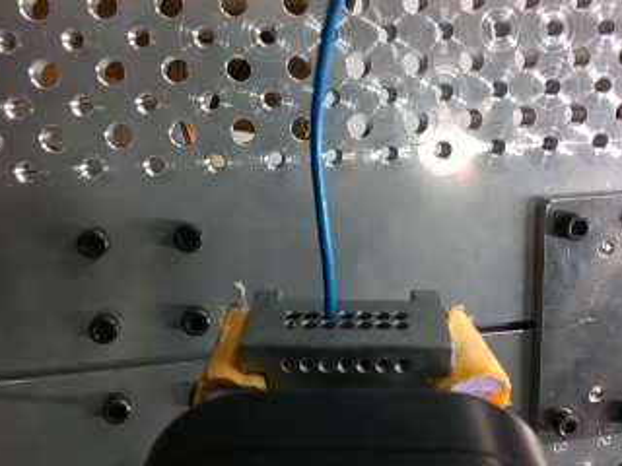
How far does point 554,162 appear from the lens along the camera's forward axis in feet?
0.702

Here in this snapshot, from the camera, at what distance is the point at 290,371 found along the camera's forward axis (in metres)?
0.111

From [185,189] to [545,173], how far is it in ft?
0.427

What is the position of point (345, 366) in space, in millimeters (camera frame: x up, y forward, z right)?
(-25, 110, 6)

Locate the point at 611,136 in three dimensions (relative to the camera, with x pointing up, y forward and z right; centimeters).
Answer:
(3.6, 21.5, 11.2)

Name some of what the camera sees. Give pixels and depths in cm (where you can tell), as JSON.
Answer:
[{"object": "dark grey connector", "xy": [346, 340], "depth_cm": 11.0}, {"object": "blue cable", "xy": [323, 183]}]

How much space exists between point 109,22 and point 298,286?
10.6 cm

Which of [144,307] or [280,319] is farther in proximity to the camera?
[144,307]

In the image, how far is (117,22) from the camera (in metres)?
0.189

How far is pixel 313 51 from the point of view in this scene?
0.644 feet

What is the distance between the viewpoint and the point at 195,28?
0.191 m

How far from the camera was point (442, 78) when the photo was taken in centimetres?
20.3

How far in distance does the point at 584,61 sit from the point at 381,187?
0.281ft

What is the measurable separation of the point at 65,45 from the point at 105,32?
0.013 m

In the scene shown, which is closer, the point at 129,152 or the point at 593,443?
the point at 129,152

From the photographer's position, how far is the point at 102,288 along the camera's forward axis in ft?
0.670

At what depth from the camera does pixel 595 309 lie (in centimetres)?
22.2

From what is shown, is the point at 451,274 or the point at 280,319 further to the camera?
the point at 451,274
